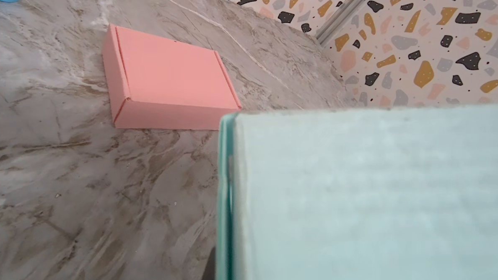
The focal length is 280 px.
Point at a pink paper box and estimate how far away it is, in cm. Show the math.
Location: (169, 84)
Opposite edges: (170, 128), (172, 40)
Apparent size = sqrt((172 - 170)^2 + (128 - 40)^2) = 88 px
Physical size: about 10.8 cm
Distance from the camera = focal length * physical size / apparent size = 280 * 10.8 / 88 = 34.4 cm
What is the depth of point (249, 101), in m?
0.464
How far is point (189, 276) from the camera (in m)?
0.251
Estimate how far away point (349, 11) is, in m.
0.859
